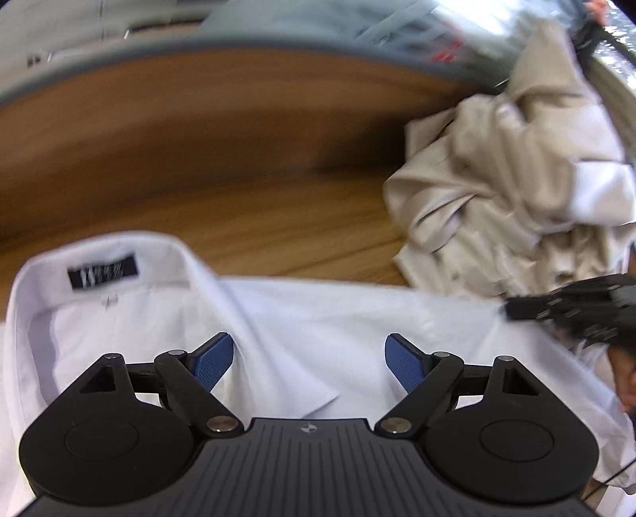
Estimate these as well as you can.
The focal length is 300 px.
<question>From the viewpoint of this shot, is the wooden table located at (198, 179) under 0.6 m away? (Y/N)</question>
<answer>Y</answer>
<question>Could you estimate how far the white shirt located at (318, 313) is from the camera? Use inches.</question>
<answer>Roughly 8.3 in</answer>
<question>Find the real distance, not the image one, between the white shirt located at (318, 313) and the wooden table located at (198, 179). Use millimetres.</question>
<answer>Roughly 154 mm</answer>
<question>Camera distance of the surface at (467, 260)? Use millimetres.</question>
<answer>Roughly 248 mm</answer>
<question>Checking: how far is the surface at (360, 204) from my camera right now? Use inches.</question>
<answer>Roughly 11.2 in</answer>
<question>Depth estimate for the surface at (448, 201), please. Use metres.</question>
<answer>Roughly 0.245 m</answer>
